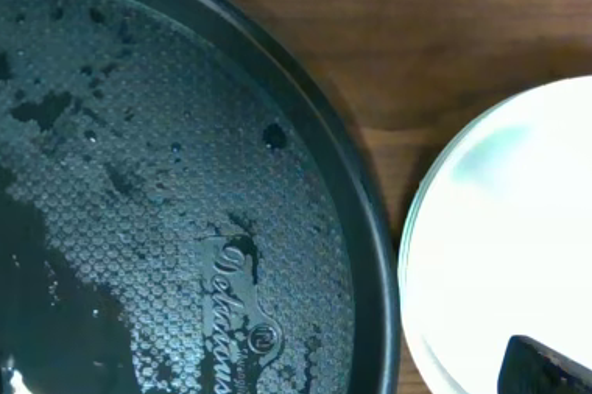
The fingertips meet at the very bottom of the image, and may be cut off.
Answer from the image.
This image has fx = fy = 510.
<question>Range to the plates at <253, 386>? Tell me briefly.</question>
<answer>The plates at <253, 386> are at a depth of 24.8 centimeters.</answer>
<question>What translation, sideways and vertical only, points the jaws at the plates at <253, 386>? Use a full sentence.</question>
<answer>Along its own axes, the gripper should go toward the plates at <253, 386> by 0.6 centimeters to the right and 11.7 centimeters down.</answer>
